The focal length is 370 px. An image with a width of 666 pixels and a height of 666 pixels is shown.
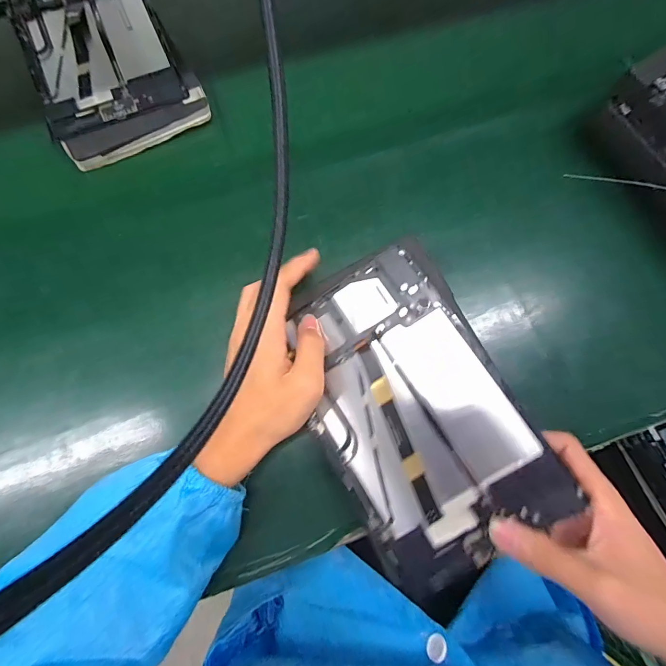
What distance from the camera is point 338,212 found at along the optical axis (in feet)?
1.280

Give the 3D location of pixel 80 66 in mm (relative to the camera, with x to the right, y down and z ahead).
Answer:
(-282, -298, 390)

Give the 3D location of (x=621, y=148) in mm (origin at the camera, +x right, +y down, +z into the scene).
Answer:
(296, -191, 391)

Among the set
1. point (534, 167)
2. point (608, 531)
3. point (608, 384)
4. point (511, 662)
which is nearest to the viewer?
point (608, 531)

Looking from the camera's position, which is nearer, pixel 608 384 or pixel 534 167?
pixel 608 384

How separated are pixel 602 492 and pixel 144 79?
57.5 cm

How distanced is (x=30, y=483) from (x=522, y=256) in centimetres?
52.3

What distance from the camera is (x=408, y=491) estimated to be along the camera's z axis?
30.8 cm

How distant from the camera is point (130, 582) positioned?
0.830 feet

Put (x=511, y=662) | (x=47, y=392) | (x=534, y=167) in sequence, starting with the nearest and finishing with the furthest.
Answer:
(x=511, y=662)
(x=47, y=392)
(x=534, y=167)

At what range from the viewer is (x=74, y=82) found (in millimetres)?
384

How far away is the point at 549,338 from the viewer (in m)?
0.379

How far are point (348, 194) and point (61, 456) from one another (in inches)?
14.79

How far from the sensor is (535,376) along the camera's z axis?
1.191 ft

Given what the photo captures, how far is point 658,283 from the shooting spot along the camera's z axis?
0.405 meters

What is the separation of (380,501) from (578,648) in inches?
7.43

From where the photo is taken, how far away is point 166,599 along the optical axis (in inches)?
10.12

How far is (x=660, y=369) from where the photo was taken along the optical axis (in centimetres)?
38.5

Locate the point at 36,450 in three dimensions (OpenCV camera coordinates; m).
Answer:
(-0.268, 0.105, 0.328)

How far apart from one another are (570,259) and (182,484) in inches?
16.64

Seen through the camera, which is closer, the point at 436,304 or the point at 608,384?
the point at 436,304

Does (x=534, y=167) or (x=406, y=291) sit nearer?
(x=406, y=291)

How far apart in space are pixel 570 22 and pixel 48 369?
2.242ft
